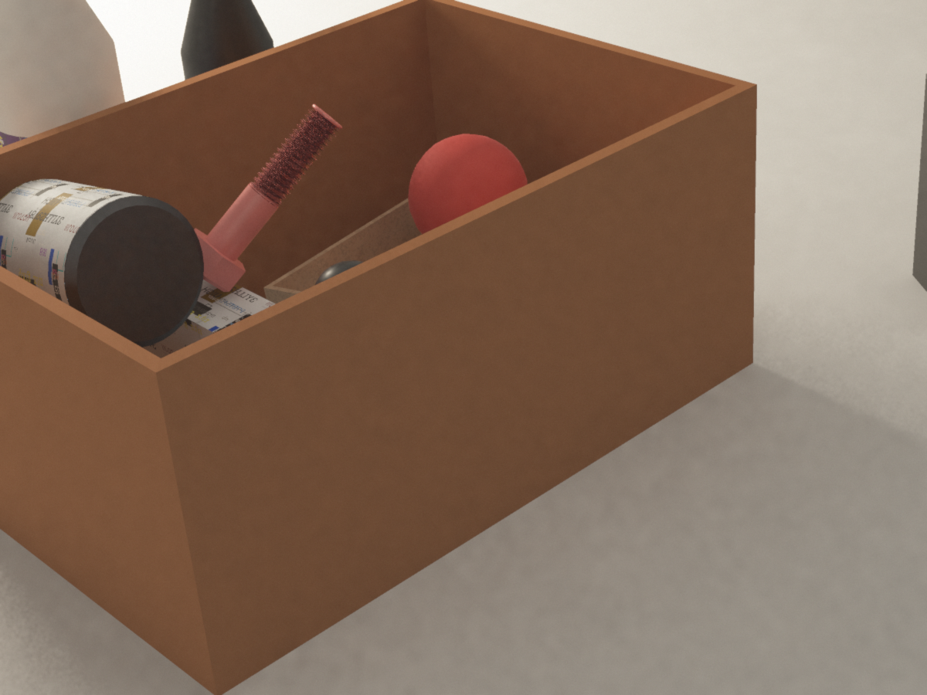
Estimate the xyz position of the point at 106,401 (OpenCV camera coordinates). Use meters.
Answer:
(-0.152, 0.023, 0.725)

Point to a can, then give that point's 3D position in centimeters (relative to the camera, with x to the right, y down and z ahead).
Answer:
(104, 255), at (-16.9, -4.4, 80.5)

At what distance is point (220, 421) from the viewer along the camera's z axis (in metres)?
0.710

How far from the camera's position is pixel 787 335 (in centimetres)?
100.2

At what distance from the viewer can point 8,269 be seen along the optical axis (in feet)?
2.789

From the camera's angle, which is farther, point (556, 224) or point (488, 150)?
point (488, 150)

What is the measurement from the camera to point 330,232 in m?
1.064

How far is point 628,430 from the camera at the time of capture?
3.001ft

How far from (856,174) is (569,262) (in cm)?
42.3

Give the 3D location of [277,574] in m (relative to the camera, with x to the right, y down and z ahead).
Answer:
(-0.083, 0.102, 0.764)

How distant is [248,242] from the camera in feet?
2.885

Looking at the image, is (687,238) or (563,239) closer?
(563,239)

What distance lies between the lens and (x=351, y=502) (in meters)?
0.782

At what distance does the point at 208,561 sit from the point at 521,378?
19.0cm

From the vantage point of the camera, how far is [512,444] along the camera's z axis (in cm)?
85.0

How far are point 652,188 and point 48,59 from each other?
34.1cm

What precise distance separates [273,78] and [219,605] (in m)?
0.366

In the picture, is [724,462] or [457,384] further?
[724,462]
